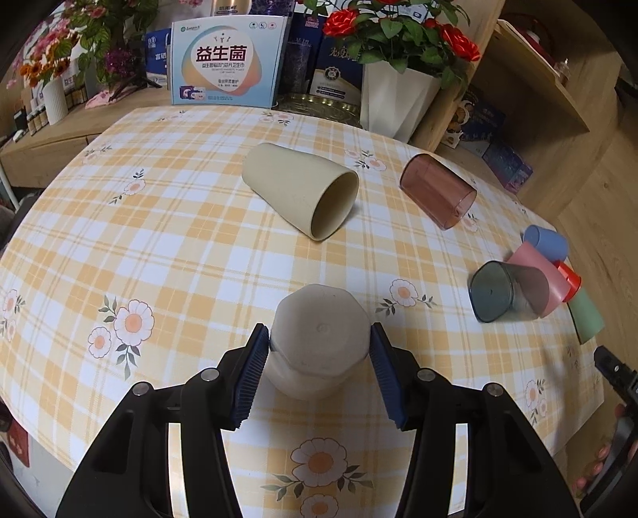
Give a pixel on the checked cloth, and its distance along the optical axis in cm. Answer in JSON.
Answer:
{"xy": [179, 247], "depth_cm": 19.8}

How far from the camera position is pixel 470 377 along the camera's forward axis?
18.4 centimetres

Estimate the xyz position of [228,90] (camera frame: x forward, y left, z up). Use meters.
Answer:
(0.437, 0.207, 0.404)

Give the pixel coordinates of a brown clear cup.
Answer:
(438,191)

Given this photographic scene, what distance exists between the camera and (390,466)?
0.130m

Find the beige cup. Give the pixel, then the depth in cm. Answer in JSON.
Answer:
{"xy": [319, 342], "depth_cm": 10.4}

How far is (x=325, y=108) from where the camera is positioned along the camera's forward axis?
1.764 feet

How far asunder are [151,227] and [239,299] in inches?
4.86

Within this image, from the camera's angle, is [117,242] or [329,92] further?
[329,92]

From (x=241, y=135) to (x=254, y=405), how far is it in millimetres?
358

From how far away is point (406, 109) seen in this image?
15.46 inches

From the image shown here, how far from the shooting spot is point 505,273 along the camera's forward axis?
18.9cm

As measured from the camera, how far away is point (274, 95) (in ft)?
1.522

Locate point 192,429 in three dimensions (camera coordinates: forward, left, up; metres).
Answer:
(0.047, 0.033, -0.043)

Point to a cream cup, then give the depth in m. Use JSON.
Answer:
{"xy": [301, 191], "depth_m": 0.190}

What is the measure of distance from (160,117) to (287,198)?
390 millimetres

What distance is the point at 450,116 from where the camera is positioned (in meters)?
0.371

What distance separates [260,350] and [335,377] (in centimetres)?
3.5

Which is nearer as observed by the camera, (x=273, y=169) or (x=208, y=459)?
(x=208, y=459)

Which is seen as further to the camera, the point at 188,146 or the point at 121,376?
the point at 188,146

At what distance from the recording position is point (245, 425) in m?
0.133
